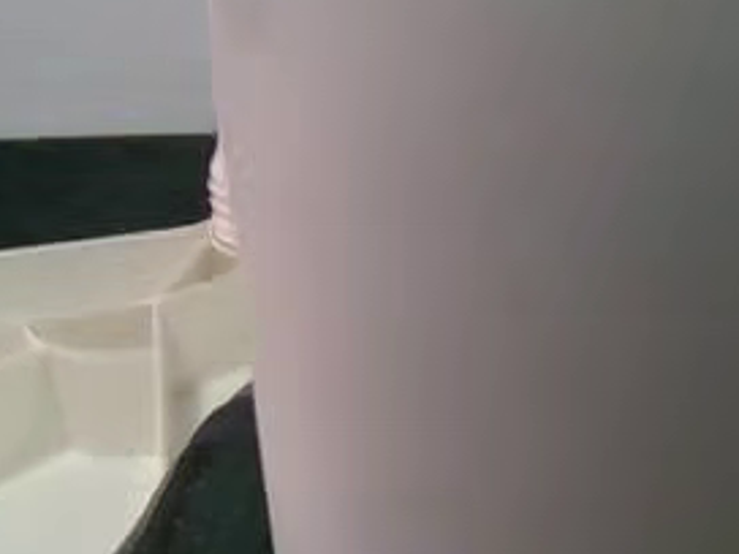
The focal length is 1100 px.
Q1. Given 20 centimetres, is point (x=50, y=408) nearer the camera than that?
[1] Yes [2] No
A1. [2]

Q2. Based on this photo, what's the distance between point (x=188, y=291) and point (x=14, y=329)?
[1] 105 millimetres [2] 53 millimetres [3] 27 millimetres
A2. [2]

